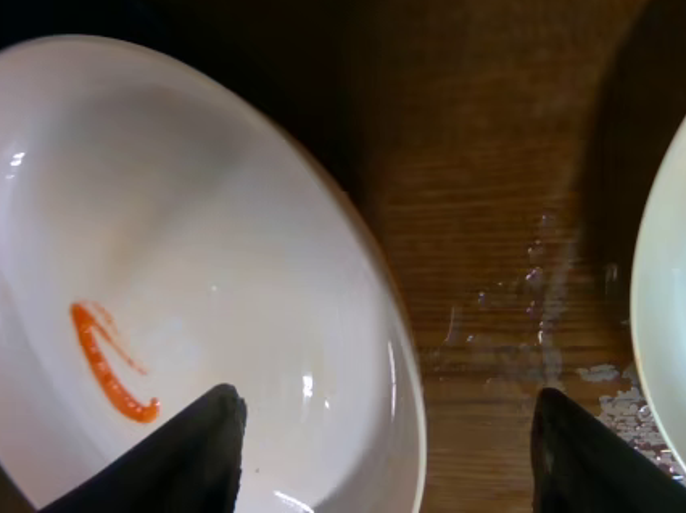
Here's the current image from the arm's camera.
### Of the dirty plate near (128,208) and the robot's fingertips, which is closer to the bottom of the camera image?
the robot's fingertips

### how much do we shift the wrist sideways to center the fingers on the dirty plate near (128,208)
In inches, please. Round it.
3 inches to the left

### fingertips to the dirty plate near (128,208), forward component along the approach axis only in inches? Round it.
3 inches

